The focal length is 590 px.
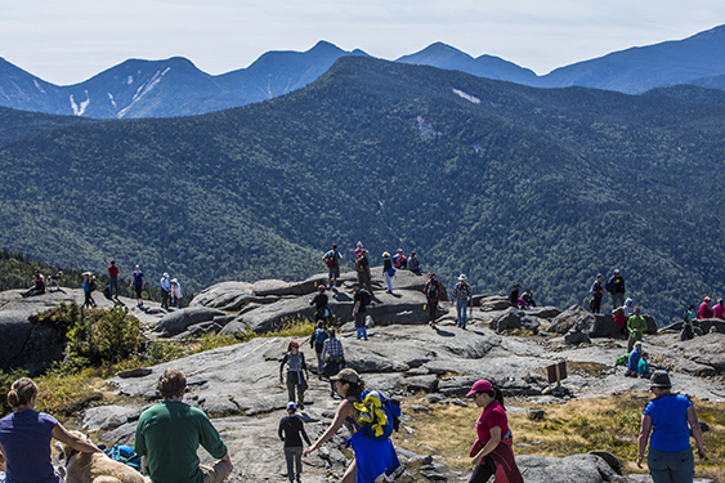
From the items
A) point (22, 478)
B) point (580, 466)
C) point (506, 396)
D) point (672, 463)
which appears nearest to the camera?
point (22, 478)

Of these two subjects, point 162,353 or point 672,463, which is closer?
point 672,463

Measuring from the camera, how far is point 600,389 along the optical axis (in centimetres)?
1848

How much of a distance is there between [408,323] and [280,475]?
58.0 feet

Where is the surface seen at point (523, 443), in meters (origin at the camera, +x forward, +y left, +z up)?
(13.24, -3.64, -4.58)

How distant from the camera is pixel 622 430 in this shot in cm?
1446

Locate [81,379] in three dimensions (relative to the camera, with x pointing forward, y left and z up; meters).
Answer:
(18.17, 8.71, -4.29)

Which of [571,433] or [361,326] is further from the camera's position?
[361,326]

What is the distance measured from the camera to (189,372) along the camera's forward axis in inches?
695

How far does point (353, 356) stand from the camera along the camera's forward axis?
18.3m

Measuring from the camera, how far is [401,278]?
30.7 m

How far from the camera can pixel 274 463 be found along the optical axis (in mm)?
9874

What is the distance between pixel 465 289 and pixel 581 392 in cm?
724

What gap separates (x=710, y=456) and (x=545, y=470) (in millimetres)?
4764

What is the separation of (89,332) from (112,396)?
735cm

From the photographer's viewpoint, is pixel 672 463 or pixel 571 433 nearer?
pixel 672 463

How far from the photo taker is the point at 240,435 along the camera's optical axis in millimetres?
11376

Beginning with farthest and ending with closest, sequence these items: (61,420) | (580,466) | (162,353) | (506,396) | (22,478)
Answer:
(162,353) > (506,396) > (61,420) > (580,466) > (22,478)

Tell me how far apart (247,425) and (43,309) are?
731 inches

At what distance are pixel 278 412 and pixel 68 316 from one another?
49.9ft

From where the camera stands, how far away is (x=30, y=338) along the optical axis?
24242 millimetres

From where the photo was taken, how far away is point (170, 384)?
6.49 metres

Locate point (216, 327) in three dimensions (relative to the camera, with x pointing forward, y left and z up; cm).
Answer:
(2692, 667, -398)
